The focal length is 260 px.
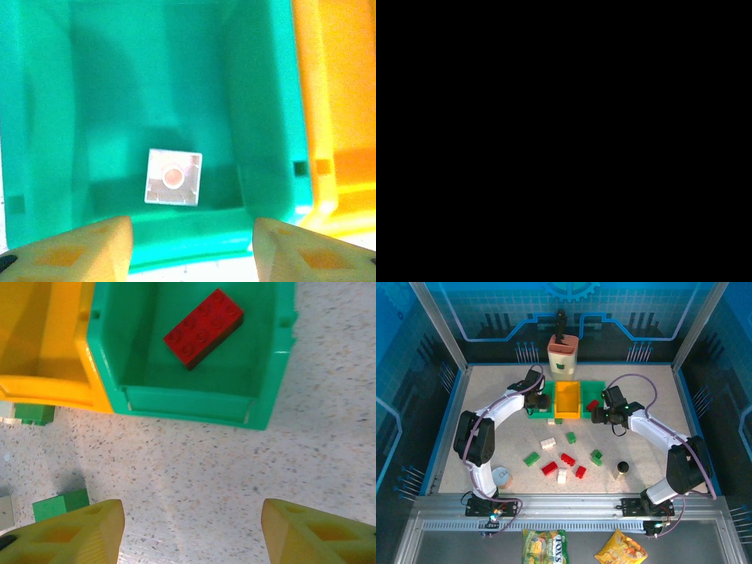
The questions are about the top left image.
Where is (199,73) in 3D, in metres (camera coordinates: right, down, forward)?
(0.008, -0.047, 0.180)

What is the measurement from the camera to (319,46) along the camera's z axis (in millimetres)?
107

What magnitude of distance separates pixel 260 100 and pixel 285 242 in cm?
7.4

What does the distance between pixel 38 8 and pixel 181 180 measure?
0.114m

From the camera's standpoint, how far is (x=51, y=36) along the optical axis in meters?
0.134

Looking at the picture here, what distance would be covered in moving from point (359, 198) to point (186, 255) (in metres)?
0.115

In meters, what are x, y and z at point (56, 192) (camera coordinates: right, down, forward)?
(-0.061, 0.024, 0.121)

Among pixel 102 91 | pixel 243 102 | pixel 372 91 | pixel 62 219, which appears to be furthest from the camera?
pixel 372 91

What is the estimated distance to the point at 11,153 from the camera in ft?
0.316

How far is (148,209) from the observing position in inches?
6.83

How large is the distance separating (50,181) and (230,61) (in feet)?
0.416

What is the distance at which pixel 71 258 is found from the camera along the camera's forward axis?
6.9cm

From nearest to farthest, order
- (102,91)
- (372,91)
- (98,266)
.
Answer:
(98,266)
(102,91)
(372,91)

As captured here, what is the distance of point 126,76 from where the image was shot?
174 mm

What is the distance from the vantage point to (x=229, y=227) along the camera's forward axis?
142 mm

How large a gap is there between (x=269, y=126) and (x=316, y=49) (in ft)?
0.123

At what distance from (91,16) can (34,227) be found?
0.448 feet

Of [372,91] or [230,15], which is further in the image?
[372,91]

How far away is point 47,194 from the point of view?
0.111m

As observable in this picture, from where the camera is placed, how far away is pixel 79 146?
0.157 m

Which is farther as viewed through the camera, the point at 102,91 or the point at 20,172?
the point at 102,91

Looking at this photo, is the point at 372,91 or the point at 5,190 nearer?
the point at 5,190

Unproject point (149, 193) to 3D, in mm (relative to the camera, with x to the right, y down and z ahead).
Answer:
(-22, 31, 153)
